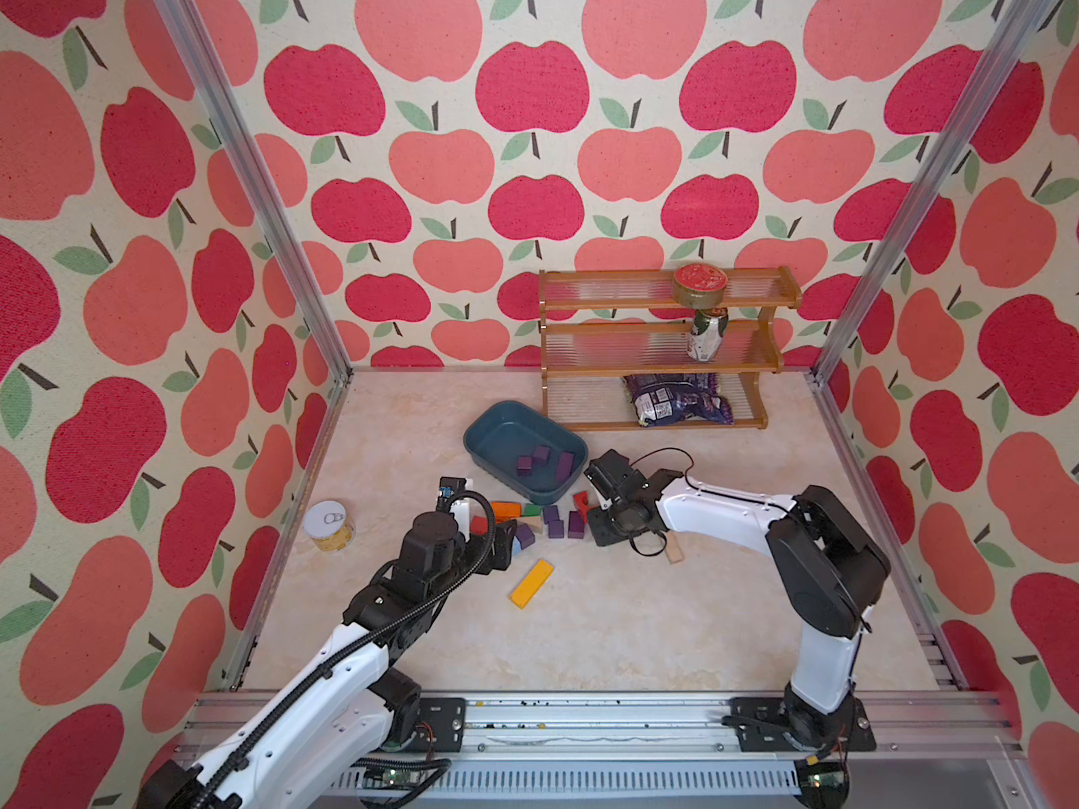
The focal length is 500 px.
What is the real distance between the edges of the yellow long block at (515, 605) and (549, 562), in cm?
9.1
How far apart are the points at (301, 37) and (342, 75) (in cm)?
6.7
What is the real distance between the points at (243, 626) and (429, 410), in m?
0.540
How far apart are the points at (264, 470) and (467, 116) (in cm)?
71.8
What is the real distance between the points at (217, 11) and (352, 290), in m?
0.486
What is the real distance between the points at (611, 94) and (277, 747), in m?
0.976
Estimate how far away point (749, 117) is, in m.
0.855
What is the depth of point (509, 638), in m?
0.838
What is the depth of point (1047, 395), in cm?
69.2
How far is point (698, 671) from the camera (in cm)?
80.7
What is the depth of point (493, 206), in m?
0.966
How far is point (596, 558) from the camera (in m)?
0.932
